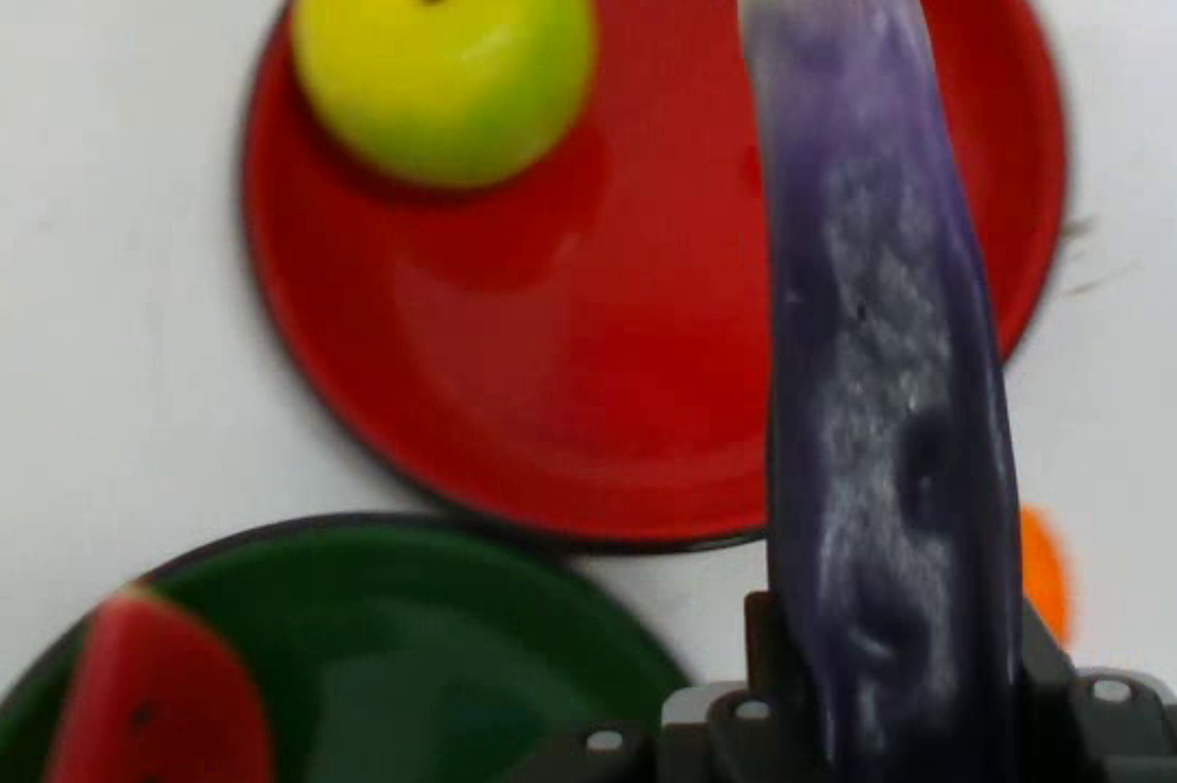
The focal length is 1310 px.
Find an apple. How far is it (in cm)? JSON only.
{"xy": [438, 75], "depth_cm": 35.6}
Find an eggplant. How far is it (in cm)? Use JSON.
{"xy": [884, 423], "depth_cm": 16.4}
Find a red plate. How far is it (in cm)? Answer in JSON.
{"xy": [566, 362], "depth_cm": 39.7}
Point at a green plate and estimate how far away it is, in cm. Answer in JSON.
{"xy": [477, 664], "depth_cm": 36.8}
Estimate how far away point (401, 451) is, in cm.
35.8
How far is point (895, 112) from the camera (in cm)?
17.3
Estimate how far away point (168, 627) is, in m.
0.311
